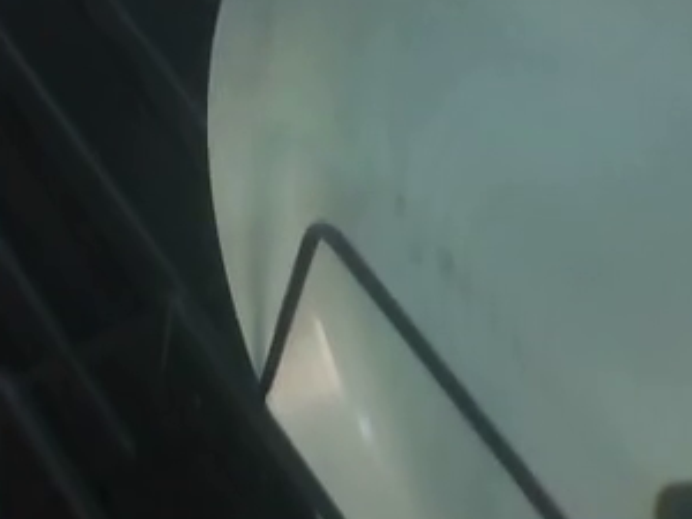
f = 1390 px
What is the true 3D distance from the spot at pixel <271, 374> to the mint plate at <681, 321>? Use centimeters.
10.3 centimeters
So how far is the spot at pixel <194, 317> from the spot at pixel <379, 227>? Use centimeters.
7.7 centimeters
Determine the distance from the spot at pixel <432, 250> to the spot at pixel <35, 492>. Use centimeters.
10.3 centimeters
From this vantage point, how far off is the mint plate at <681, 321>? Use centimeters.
19.9 centimeters
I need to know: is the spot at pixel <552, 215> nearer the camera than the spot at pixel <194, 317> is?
yes
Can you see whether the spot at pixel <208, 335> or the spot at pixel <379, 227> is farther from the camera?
the spot at pixel <208, 335>
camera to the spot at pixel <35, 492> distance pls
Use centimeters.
28.8 centimeters
